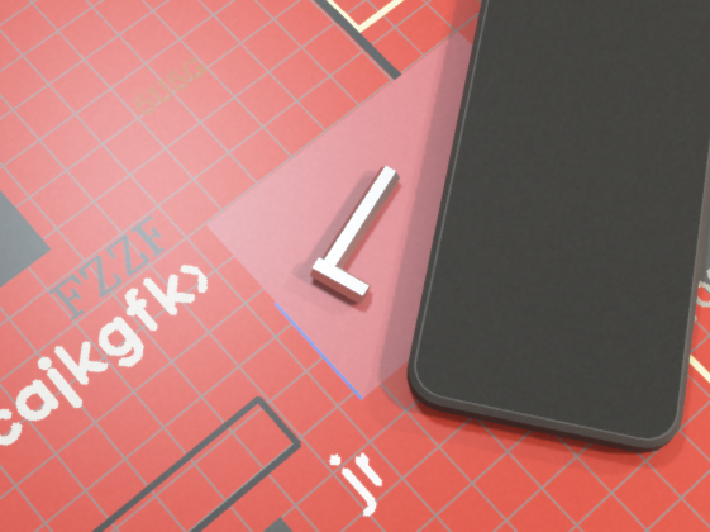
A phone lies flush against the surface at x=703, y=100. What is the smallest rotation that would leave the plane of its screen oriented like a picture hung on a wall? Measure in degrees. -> around 90°
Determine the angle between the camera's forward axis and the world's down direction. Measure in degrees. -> around 22°
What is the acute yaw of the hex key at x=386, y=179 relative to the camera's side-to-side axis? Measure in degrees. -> around 59°
